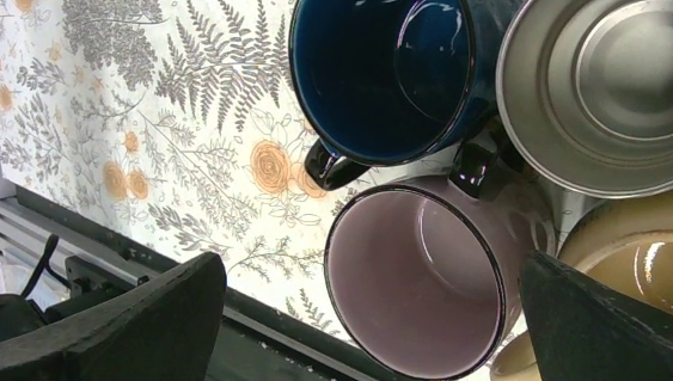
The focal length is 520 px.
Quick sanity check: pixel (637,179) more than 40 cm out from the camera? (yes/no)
No
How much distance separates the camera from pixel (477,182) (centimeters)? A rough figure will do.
20 cm
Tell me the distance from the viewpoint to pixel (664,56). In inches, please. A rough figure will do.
8 in
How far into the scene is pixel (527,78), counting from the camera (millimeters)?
194 mm
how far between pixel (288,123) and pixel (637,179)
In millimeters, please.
238 mm
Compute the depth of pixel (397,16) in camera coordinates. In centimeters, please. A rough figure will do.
27 cm
